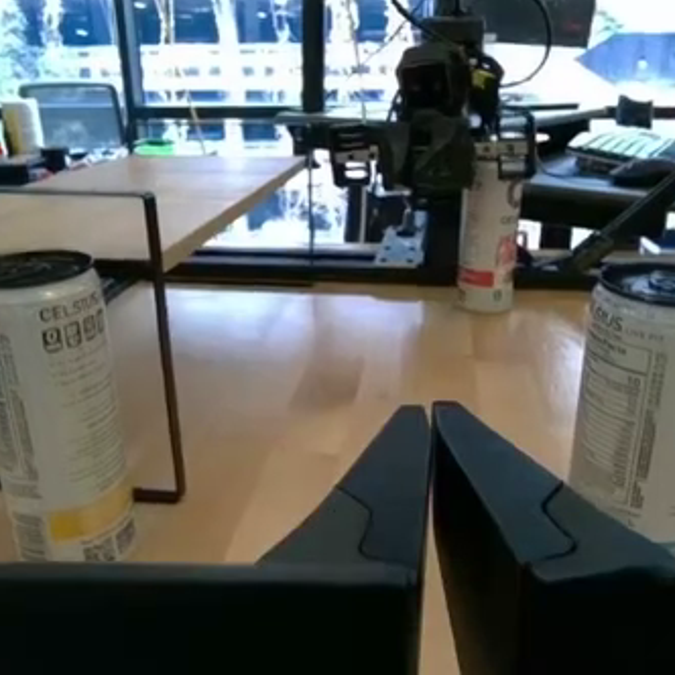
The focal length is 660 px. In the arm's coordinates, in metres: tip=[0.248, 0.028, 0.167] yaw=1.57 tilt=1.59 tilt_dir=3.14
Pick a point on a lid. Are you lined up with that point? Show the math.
Lid: pixel (29, 269)
Where the gripper would land if lowered vertically: below the picture
Error right in the picture: about -0.155 m
Error up in the picture: about 0.181 m
Picture right, in the arm's axes = (cos(yaw), sin(yaw)) = (cos(1.57), sin(1.57)) = (0.001, 1.000)
Picture up, in the arm's axes = (-sin(yaw), cos(yaw)) = (-1.000, 0.001)
Move = error right * picture right + error up * picture up = -0.155 * (0.001, 1.000) + 0.181 * (-1.000, 0.001) = (-0.181, -0.155) m
Target = tip + move = (0.248, 0.028) + (-0.181, -0.155) = (0.067, -0.127) m
Length of the move = sqrt((-0.181)^2 + (-0.155)^2) = 0.238 m
Lined up (within 0.02 m)? 0.238 >= 0.02, so no
